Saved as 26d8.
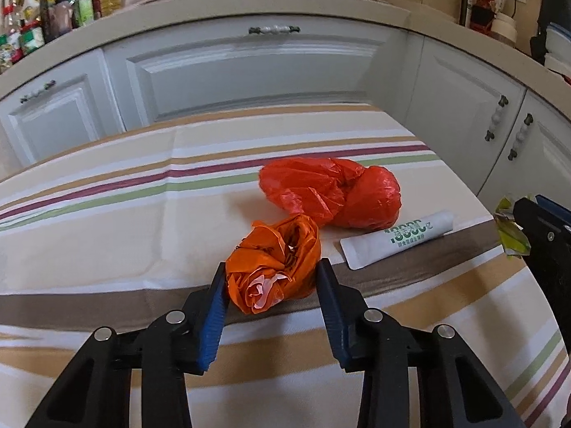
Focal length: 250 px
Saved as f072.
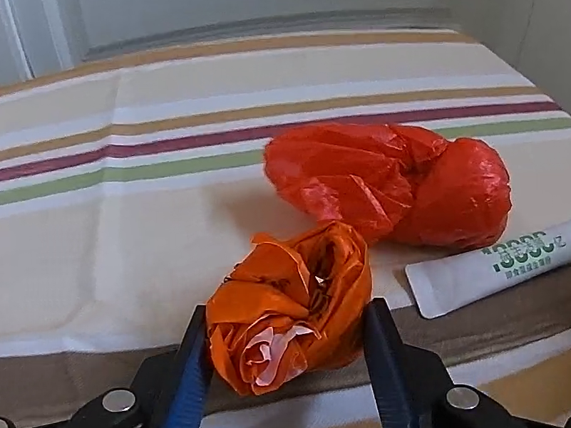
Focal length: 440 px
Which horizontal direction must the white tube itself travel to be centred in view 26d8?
left
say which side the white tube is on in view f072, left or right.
right
